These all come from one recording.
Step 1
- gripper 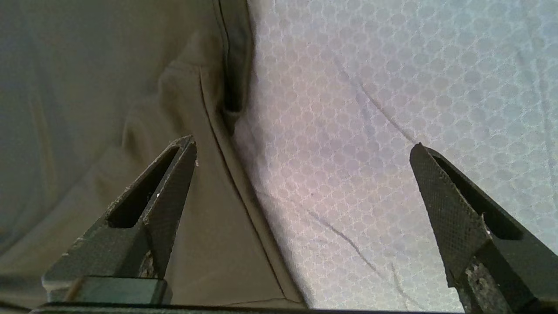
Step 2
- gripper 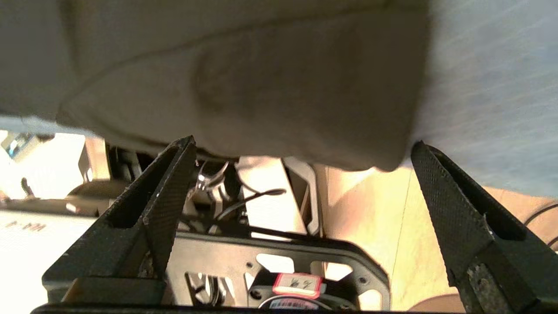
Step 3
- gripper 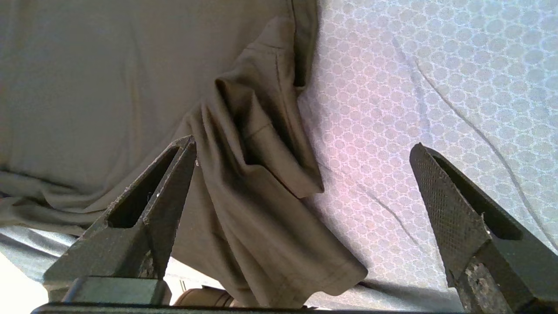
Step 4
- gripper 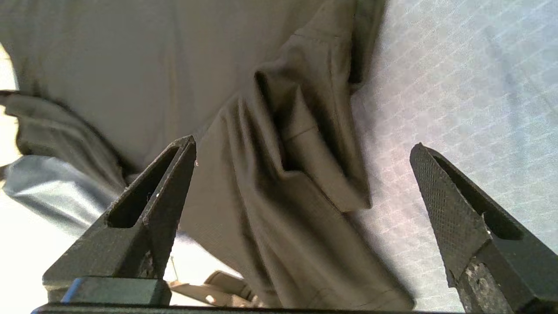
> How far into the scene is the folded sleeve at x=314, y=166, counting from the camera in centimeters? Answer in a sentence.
I'd estimate 16.5 centimetres.
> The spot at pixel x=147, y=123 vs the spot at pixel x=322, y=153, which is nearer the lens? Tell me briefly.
the spot at pixel x=322, y=153
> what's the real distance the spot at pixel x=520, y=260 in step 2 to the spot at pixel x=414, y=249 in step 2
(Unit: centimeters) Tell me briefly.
Roughly 80.6 centimetres.
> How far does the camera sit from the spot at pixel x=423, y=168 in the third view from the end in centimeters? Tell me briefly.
10.6 centimetres from the camera.
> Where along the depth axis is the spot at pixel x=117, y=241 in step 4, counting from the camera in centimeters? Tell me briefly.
Maybe 6.7 centimetres.
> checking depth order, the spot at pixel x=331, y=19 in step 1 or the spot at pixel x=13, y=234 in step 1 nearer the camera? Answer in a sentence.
The spot at pixel x=331, y=19 in step 1 is closer.
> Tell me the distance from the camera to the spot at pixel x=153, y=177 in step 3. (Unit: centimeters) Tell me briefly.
9.1 centimetres from the camera.
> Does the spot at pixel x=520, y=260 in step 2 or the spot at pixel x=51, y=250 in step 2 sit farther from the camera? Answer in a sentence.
It would be the spot at pixel x=51, y=250 in step 2.
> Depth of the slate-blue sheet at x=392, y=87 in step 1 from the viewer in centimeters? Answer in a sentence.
It's roughly 14.9 centimetres from the lens.
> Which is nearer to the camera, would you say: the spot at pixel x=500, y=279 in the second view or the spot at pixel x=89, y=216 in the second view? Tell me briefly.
the spot at pixel x=500, y=279 in the second view
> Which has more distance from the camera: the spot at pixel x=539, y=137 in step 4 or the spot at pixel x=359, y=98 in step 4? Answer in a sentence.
That's the spot at pixel x=359, y=98 in step 4.
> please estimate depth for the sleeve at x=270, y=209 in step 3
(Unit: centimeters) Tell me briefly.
19.9 centimetres, roughly.
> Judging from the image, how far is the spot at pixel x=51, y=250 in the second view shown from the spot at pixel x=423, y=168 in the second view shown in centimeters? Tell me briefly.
Straight line: 41.2 centimetres.
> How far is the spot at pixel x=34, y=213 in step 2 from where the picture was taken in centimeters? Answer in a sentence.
I'd estimate 34.5 centimetres.
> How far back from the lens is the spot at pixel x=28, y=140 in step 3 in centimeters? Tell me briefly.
Roughly 36.4 centimetres from the viewpoint.
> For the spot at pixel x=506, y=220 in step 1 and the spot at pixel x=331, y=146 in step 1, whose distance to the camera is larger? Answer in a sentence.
The spot at pixel x=331, y=146 in step 1 is farther.
